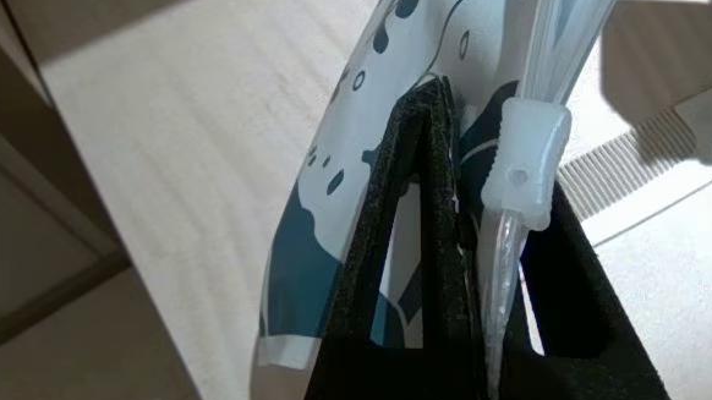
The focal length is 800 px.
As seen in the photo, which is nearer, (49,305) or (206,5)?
(206,5)

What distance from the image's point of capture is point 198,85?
261 mm

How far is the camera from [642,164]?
25.7 centimetres

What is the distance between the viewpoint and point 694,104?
0.864 feet

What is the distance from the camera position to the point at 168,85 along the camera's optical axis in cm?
26.0

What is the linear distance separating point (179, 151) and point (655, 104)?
0.516 ft

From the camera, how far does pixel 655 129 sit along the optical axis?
26.0 cm

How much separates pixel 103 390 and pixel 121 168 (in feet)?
2.632

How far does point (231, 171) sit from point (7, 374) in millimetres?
851

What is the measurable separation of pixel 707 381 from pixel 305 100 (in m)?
0.153

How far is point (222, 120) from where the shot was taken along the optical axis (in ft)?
0.843

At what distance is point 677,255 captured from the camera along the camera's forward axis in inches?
9.84

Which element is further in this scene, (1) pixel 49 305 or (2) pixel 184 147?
(1) pixel 49 305

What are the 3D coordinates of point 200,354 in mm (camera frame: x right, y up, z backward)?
(-45, -44, -236)

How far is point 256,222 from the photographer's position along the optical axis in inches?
9.75

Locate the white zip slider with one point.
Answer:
(527, 164)

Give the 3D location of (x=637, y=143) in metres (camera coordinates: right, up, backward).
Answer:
(0.093, 0.019, -0.259)

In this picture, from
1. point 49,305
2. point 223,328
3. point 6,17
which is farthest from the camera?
point 49,305
